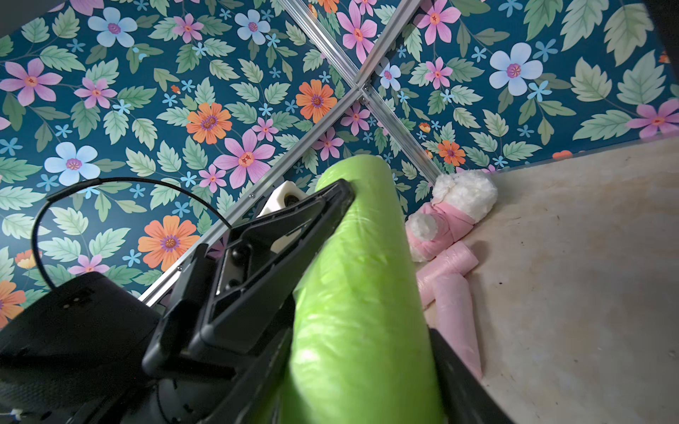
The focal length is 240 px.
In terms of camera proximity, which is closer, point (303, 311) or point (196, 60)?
point (303, 311)

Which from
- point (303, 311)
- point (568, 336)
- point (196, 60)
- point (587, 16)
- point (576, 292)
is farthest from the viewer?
point (196, 60)

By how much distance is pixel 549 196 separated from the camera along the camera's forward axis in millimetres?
411

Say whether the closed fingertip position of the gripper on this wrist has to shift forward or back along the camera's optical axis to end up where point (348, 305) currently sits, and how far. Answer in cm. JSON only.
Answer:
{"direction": "back", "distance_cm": 1.8}

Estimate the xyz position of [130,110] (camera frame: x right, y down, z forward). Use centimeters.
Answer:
(-51.4, -21.0, 55.2)

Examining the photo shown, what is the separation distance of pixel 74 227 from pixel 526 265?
87.9 cm

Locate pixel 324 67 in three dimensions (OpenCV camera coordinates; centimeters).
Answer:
(-7.6, -38.0, 69.3)

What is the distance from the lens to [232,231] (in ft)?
0.42

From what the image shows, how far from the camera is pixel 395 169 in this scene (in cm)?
75.1

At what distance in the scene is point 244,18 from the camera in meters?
0.63

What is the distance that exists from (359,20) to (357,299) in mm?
651

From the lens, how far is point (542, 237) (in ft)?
1.20

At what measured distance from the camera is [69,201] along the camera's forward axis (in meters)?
0.52

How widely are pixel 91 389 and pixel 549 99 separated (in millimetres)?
638

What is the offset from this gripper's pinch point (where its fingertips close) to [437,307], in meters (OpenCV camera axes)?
(0.132, 0.092, 0.265)

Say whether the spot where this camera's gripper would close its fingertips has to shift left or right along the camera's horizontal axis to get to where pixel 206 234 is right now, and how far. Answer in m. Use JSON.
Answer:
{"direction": "left", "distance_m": 0.340}

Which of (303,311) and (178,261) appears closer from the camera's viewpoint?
(303,311)

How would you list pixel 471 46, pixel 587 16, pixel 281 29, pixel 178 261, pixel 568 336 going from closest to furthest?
pixel 568 336 → pixel 587 16 → pixel 471 46 → pixel 178 261 → pixel 281 29

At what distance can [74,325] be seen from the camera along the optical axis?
0.12 metres

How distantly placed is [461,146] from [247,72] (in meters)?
0.60

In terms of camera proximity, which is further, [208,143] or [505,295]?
[208,143]

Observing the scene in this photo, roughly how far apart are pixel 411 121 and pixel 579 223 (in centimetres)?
45.9

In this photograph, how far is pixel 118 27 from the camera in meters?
0.55

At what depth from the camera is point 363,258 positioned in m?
0.09

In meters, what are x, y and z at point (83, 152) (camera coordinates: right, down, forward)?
(-0.591, -0.111, 0.524)

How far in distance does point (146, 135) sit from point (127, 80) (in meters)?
0.12

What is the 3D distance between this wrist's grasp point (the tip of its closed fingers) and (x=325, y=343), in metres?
0.03
